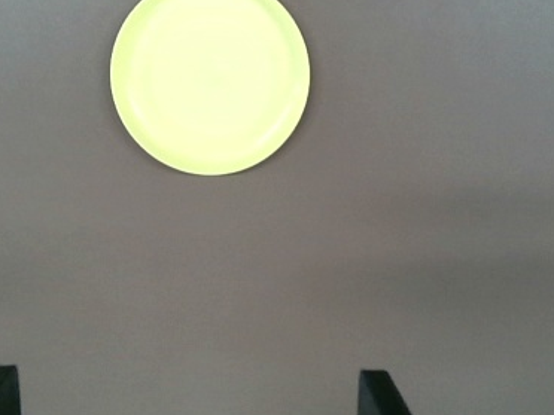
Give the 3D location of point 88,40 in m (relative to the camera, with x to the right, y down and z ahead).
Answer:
(-0.178, -0.157, 0.524)

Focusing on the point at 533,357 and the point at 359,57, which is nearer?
the point at 359,57

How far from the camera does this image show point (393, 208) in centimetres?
57.7

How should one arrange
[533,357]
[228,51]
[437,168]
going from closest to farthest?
[228,51] → [437,168] → [533,357]

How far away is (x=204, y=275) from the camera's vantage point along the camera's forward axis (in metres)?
0.582

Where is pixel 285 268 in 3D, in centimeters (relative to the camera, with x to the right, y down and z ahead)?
(0.7, 6.0, 58.4)

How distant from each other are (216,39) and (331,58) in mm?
109

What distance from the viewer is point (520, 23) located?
542mm

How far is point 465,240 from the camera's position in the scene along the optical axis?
587 millimetres

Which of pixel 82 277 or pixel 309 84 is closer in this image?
pixel 309 84

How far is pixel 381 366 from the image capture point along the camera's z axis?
2.007ft

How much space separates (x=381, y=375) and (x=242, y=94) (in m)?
0.426

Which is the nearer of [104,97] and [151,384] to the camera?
[104,97]

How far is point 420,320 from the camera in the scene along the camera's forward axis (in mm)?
603

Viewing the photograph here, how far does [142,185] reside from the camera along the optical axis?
21.98 inches

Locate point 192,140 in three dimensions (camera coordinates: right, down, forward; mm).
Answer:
(-81, -65, 546)

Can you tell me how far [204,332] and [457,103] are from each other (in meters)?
0.337

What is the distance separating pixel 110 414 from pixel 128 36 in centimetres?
39.1

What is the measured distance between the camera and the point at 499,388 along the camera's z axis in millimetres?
624

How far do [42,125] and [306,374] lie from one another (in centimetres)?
36.5

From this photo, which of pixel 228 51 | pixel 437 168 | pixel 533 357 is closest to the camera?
pixel 228 51

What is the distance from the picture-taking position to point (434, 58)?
546 mm

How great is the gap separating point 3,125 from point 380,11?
1.233 ft
